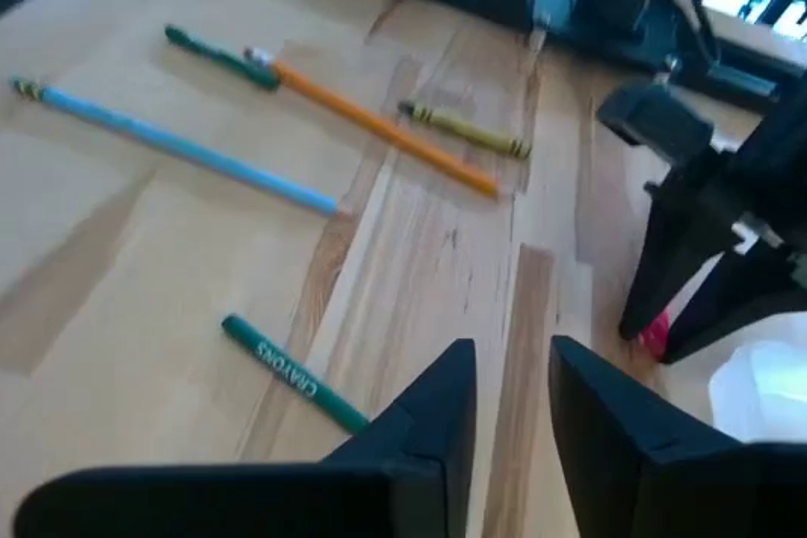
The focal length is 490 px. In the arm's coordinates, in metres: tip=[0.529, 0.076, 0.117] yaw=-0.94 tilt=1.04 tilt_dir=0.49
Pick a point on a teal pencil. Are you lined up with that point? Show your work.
Teal pencil: at (304, 383)
Spot straight below the gripper: (425, 485)
Offset right in the image ~ -0.052 m
Offset up in the image ~ 0.034 m
Image right, in the arm's axes = (cos(yaw), sin(yaw)) = (cos(-0.94), sin(-0.94)) = (0.590, -0.808)
Image up, in the arm's axes = (-sin(yaw), cos(yaw)) = (0.808, 0.590)
Move = offset right * image right + offset up * image up = -0.052 * (0.590, -0.808) + 0.034 * (0.808, 0.590) = (-0.003, 0.062) m
New position = tip + move = (0.529, 0.076) + (-0.003, 0.062) = (0.526, 0.138) m
Length of the move = sqrt((-0.003)**2 + 0.062**2) = 0.062 m
Lined up (within 0.02 m)? 0.062 >= 0.02, so no
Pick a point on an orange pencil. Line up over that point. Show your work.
Orange pencil: at (364, 118)
Spot straight below the gripper: (425, 485)
Offset right in the image ~ -0.049 m
Offset up in the image ~ 0.201 m
Image right, in the arm's axes = (cos(yaw), sin(yaw)) = (cos(-0.94), sin(-0.94)) = (0.590, -0.808)
Image up, in the arm's axes = (-sin(yaw), cos(yaw)) = (0.808, 0.590)
Move = offset right * image right + offset up * image up = -0.049 * (0.590, -0.808) + 0.201 * (0.808, 0.590) = (0.133, 0.158) m
New position = tip + move = (0.529, 0.076) + (0.133, 0.158) = (0.662, 0.234) m
Length of the move = sqrt(0.133**2 + 0.158**2) = 0.207 m
Lined up before moving (within 0.02 m)? 0.207 >= 0.02, so no
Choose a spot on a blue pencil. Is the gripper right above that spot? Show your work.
Blue pencil: at (132, 127)
Spot straight below the gripper: (425, 485)
Offset right in the image ~ -0.162 m
Offset up in the image ~ 0.159 m
Image right, in the arm's axes = (cos(yaw), sin(yaw)) = (cos(-0.94), sin(-0.94)) = (0.590, -0.808)
Image up, in the arm's axes = (-sin(yaw), cos(yaw)) = (0.808, 0.590)
Move = offset right * image right + offset up * image up = -0.162 * (0.590, -0.808) + 0.159 * (0.808, 0.590) = (0.033, 0.225) m
New position = tip + move = (0.529, 0.076) + (0.033, 0.225) = (0.562, 0.301) m
Length of the move = sqrt(0.033**2 + 0.225**2) = 0.227 m
Lined up (within 0.02 m)? 0.227 >= 0.02, so no
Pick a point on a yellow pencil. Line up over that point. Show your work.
Yellow pencil: at (511, 145)
Spot straight below the gripper: (425, 485)
Offset right in the image ~ 0.045 m
Offset up in the image ~ 0.205 m
Image right, in the arm's axes = (cos(yaw), sin(yaw)) = (cos(-0.94), sin(-0.94)) = (0.590, -0.808)
Image up, in the arm's axes = (-sin(yaw), cos(yaw)) = (0.808, 0.590)
Move = offset right * image right + offset up * image up = 0.045 * (0.590, -0.808) + 0.205 * (0.808, 0.590) = (0.192, 0.085) m
New position = tip + move = (0.529, 0.076) + (0.192, 0.085) = (0.721, 0.161) m
Length of the move = sqrt(0.192**2 + 0.085**2) = 0.210 m
Lined up before moving (within 0.02 m)? 0.210 >= 0.02, so no
